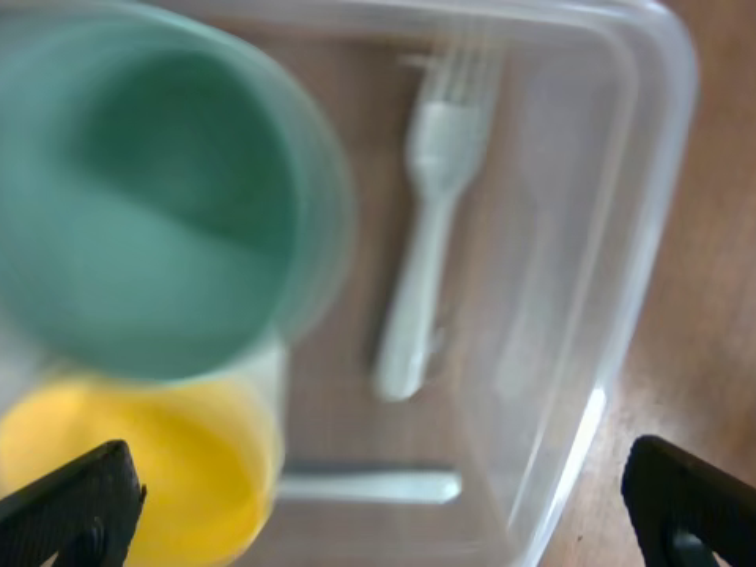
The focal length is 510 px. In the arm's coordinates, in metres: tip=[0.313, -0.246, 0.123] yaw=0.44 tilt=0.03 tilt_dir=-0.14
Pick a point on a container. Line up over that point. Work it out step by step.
Container: at (566, 202)
Going straight down, the gripper lands at: (378, 221)
Error right in the picture ≈ 0.078 m
Error up in the picture ≈ 0.008 m
Picture right, in the arm's axes = (cos(yaw), sin(yaw)) = (cos(0.44), sin(0.44)) = (0.905, 0.426)
Picture up, in the arm's axes = (-sin(yaw), cos(yaw)) = (-0.426, 0.905)
Move = error right × picture right + error up × picture up = 0.078 × (0.905, 0.426) + 0.008 × (-0.426, 0.905) = (0.067, 0.040) m
Goal = tip + move = (0.313, -0.246) + (0.067, 0.040) = (0.380, -0.206) m
Distance to move = √(0.067² + 0.040²) = 0.078 m
Lined up before the move (within 0.02 m)? 0.078 ≥ 0.02, so no
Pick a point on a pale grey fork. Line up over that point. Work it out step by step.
Pale grey fork: at (451, 128)
Going straight down, the gripper lands at: (378, 221)
Error right in the picture ≈ 0.027 m
Error up in the picture ≈ 0.038 m
Picture right, in the arm's axes = (cos(yaw), sin(yaw)) = (cos(0.44), sin(0.44)) = (0.905, 0.426)
Picture up, in the arm's axes = (-sin(yaw), cos(yaw)) = (-0.426, 0.905)
Move = error right × picture right + error up × picture up = 0.027 × (0.905, 0.426) + 0.038 × (-0.426, 0.905) = (0.008, 0.046) m
Goal = tip + move = (0.313, -0.246) + (0.008, 0.046) = (0.321, -0.200) m
Distance to move = √(0.008² + 0.046²) = 0.047 m
Lined up before the move (within 0.02 m)? 0.047 ≥ 0.02, so no
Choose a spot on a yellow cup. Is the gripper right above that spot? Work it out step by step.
Yellow cup: at (199, 514)
Going straight down, the gripper lands at: (378, 221)
Error right in the picture ≈ -0.056 m
Error up in the picture ≈ -0.061 m
Picture right, in the arm's axes = (cos(yaw), sin(yaw)) = (cos(0.44), sin(0.44)) = (0.905, 0.426)
Picture up, in the arm's axes = (-sin(yaw), cos(yaw)) = (-0.426, 0.905)
Move = error right × picture right + error up × picture up = -0.056 × (0.905, 0.426) + (-0.061) × (-0.426, 0.905) = (-0.025, -0.079) m
Goal = tip + move = (0.313, -0.246) + (-0.025, -0.079) = (0.288, -0.325) m
Distance to move = √((-0.025)² + (-0.079)²) = 0.083 m
Lined up (within 0.02 m)? 0.083 ≥ 0.02, so no
